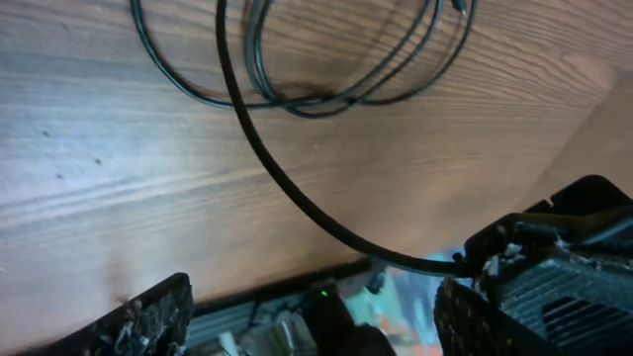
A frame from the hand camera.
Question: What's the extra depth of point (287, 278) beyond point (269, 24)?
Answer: Point (287, 278) is farther by 22.8 centimeters.

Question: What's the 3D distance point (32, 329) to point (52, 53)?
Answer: They're about 26.4 centimeters apart.

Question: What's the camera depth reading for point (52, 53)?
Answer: 17.9 centimeters from the camera.

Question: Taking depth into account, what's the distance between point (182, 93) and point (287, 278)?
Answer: ~30.8 centimeters

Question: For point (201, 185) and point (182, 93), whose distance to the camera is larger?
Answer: Point (201, 185) is further away.

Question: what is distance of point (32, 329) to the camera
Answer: About 29.3 centimeters.

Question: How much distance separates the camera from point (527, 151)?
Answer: 58.6 centimeters.

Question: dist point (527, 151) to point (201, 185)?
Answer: approx 57.8 centimeters

